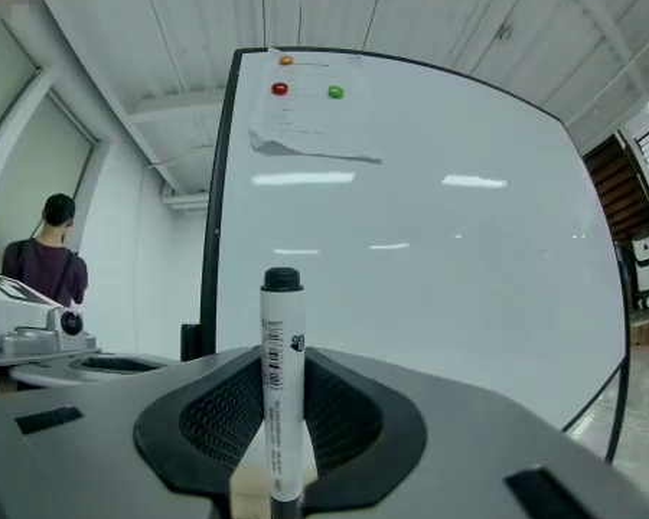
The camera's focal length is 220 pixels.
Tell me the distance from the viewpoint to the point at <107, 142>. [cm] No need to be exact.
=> ~108 centimeters
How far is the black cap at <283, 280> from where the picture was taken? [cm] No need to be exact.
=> ~9 centimeters
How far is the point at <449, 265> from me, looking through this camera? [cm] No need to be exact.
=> ~30 centimeters
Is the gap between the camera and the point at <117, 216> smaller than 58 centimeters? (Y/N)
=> N
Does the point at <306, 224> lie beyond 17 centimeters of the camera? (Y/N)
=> Y
